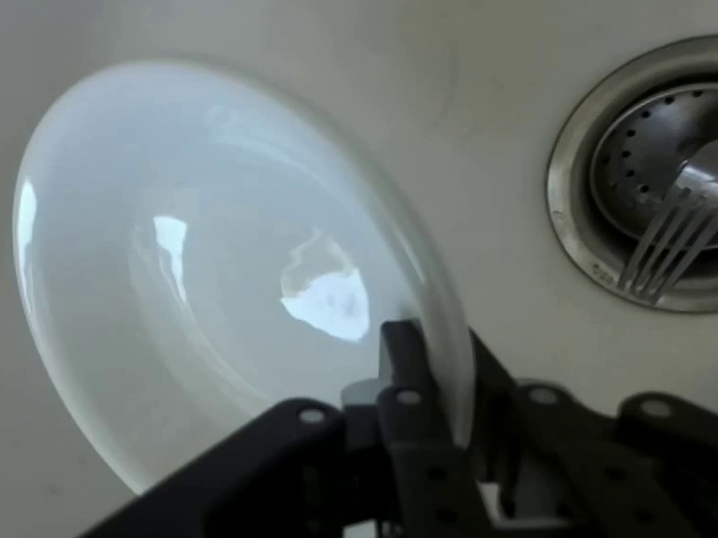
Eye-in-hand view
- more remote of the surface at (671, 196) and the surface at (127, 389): the surface at (671, 196)
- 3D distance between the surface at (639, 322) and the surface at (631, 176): 7 cm
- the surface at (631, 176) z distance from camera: 30 cm
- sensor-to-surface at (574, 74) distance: 28 cm
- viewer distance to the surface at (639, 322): 32 cm
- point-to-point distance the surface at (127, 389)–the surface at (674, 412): 15 cm
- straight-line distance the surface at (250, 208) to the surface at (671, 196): 19 cm
